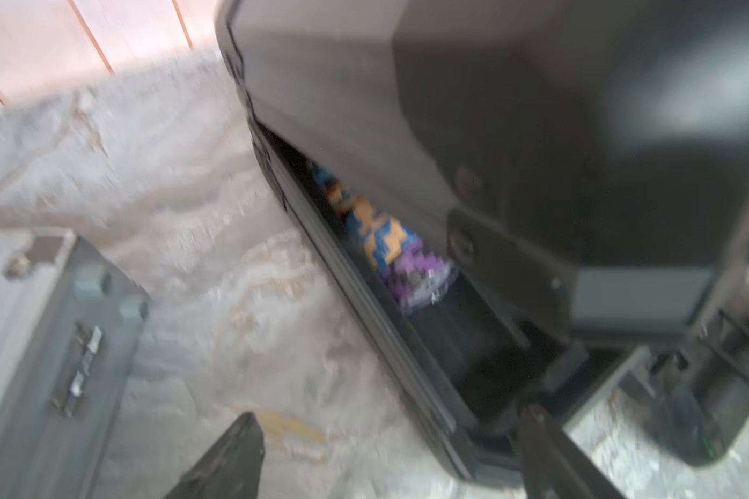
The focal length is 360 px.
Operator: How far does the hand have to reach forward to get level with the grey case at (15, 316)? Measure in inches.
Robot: 1.4 inches in the pointing direction.
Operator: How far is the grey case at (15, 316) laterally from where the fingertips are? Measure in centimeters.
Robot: 13.0 centimeters left, roughly.
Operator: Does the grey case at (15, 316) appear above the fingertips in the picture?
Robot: Yes.
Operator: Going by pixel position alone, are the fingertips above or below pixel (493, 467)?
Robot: In the photo, the fingertips are above pixel (493, 467).
